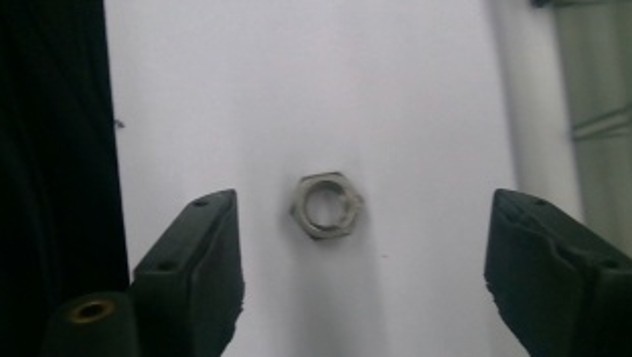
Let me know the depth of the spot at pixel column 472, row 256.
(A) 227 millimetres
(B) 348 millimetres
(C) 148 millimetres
(C)

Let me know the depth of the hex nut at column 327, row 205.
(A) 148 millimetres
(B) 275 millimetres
(A)

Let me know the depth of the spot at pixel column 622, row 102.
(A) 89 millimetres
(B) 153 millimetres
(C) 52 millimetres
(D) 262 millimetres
(B)

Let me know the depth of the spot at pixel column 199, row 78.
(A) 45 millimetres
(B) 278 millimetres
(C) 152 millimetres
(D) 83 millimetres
(C)

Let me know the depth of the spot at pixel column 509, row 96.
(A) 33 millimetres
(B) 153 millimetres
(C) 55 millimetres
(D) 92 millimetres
(B)

